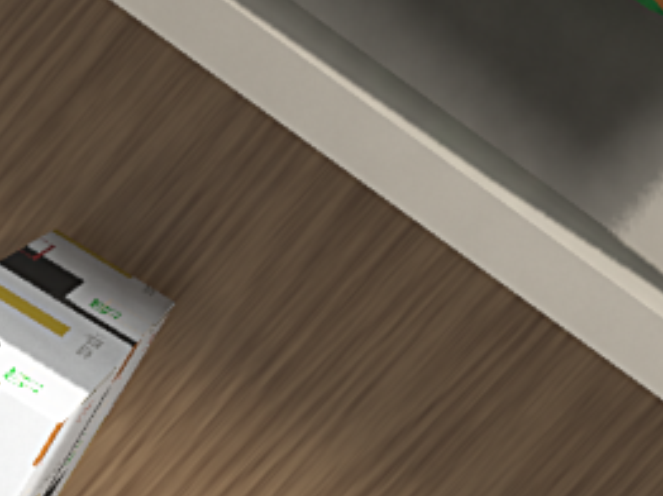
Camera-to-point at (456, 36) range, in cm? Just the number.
62.9
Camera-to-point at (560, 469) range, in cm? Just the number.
64.3
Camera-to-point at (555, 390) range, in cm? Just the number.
64.1
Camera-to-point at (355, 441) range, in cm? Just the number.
64.6
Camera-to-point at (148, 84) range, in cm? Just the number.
63.8
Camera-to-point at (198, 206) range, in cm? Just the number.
64.1
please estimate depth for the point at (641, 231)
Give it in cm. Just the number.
63.1
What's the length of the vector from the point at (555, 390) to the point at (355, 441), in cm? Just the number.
5.7
